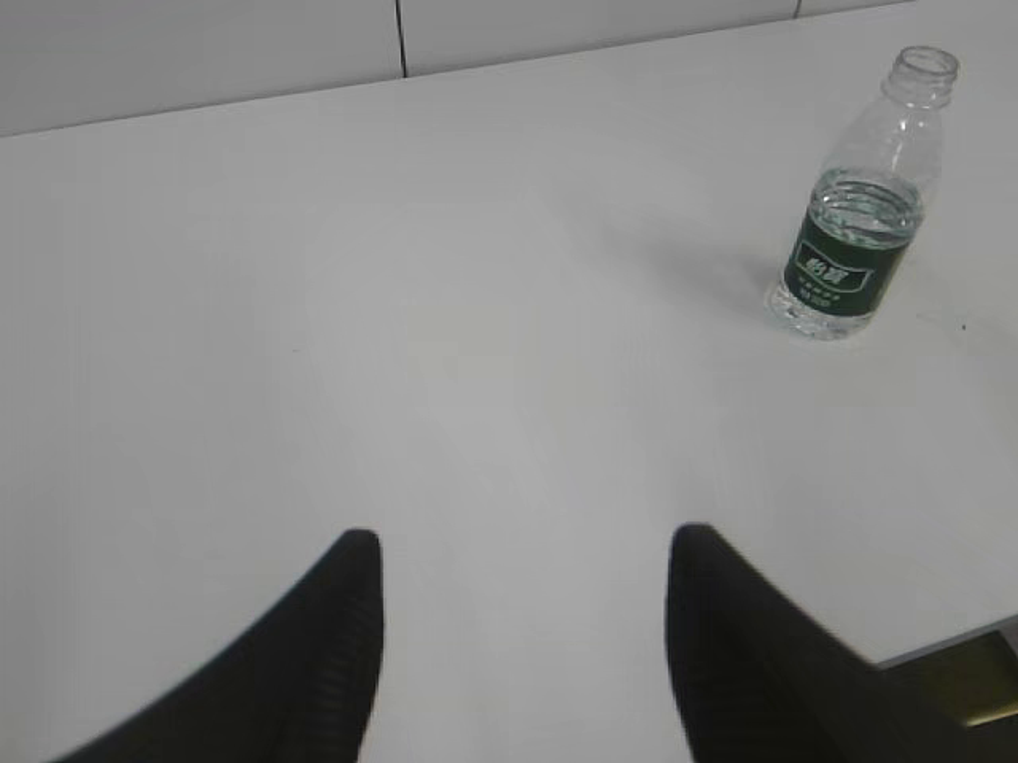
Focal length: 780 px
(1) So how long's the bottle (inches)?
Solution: 6.1in
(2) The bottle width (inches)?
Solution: 2.1in
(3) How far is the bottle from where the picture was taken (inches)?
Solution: 15.3in
